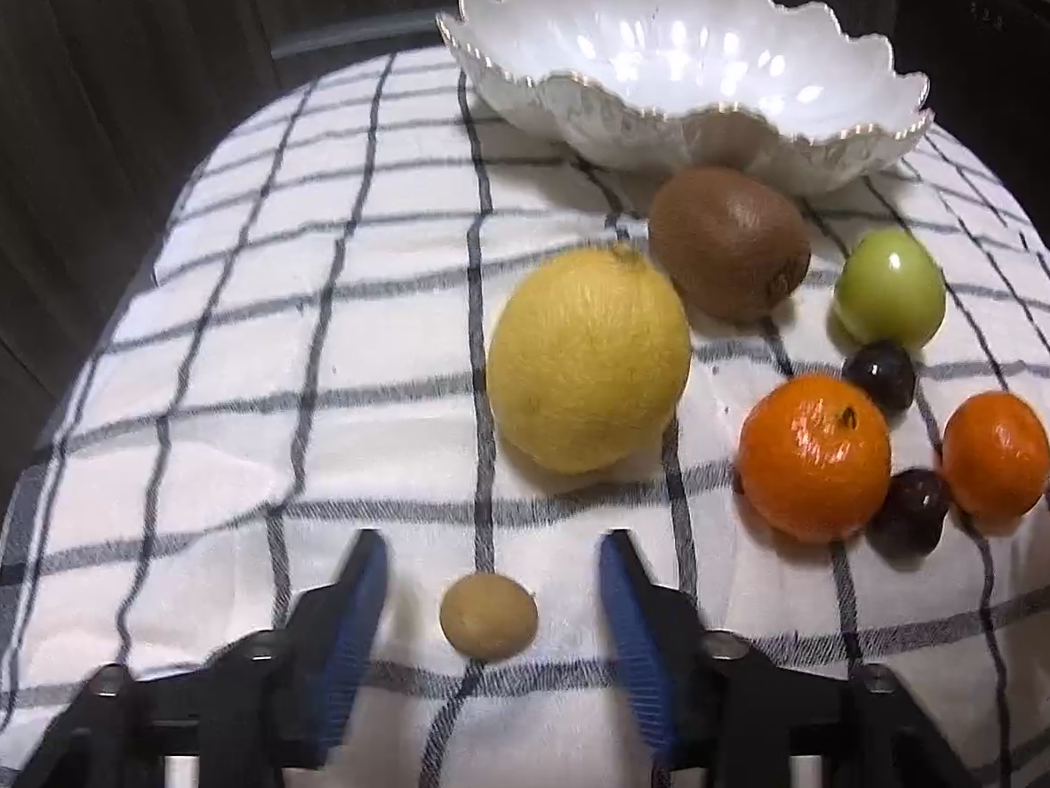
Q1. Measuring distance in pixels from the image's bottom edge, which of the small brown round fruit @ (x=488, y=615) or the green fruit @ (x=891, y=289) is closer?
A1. the small brown round fruit

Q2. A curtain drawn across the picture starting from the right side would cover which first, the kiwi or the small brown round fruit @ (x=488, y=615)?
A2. the kiwi

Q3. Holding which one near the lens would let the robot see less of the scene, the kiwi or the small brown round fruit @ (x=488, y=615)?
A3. the kiwi

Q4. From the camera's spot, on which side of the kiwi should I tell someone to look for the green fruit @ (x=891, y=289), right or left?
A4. right

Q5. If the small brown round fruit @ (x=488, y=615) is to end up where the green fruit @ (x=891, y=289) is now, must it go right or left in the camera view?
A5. right

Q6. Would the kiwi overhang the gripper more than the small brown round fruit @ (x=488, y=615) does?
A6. yes

